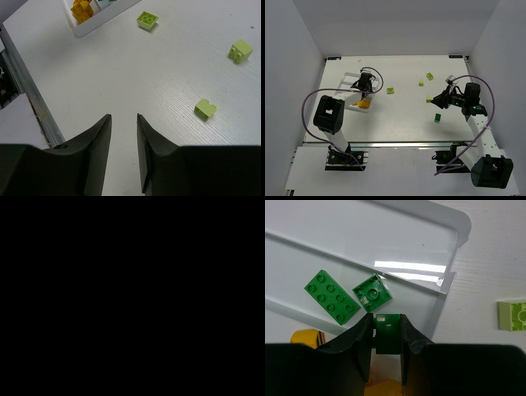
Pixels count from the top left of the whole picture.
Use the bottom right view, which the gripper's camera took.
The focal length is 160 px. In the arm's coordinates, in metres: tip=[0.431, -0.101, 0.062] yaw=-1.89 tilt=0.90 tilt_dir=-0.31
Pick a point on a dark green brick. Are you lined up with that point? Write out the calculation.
Dark green brick: at (387, 336)
Where the gripper would land if lowered vertically: (386, 317)
Gap right in the image ≈ 0.002 m
Gap up in the image ≈ -0.014 m
Image right, in the arm's axes = (cos(yaw), sin(yaw)) = (cos(-1.89), sin(-1.89)) = (-0.314, -0.949)
Image up, in the arm's axes = (-sin(yaw), cos(yaw)) = (0.949, -0.314)
Move = gap right × image right + gap up × image up = 0.002 × (-0.314, -0.949) + (-0.014) × (0.949, -0.314) = (-0.014, 0.002) m
Goal = tip + move = (0.431, -0.101) + (-0.014, 0.002) = (0.417, -0.099) m
Length of the move = √((-0.014)² + 0.002²) = 0.014 m
Lined up (within 0.02 m)? 0.014 < 0.02, so yes
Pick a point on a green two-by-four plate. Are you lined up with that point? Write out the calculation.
Green two-by-four plate: at (332, 296)
Where the gripper would land if lowered vertically: (386, 317)
Gap right in the image ≈ -0.066 m
Gap up in the image ≈ 0.020 m
Image right, in the arm's axes = (cos(yaw), sin(yaw)) = (cos(-1.89), sin(-1.89)) = (-0.314, -0.949)
Image up, in the arm's axes = (-sin(yaw), cos(yaw)) = (0.949, -0.314)
Move = gap right × image right + gap up × image up = -0.066 × (-0.314, -0.949) + 0.020 × (0.949, -0.314) = (0.040, 0.056) m
Goal = tip + move = (0.431, -0.101) + (0.040, 0.056) = (0.471, -0.045) m
Length of the move = √(0.040² + 0.056²) = 0.069 m
Lined up (within 0.02 m)? 0.069 ≥ 0.02, so no
